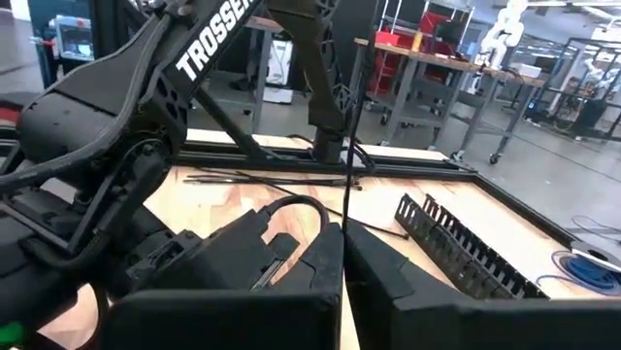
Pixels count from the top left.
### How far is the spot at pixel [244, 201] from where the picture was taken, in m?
It's 0.462 metres away.

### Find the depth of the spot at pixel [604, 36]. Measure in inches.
Roughly 145.7 inches from the viewpoint.

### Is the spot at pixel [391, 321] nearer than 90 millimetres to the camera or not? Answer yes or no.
yes

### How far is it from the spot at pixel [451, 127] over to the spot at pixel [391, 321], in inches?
That's roughly 149.7 inches.

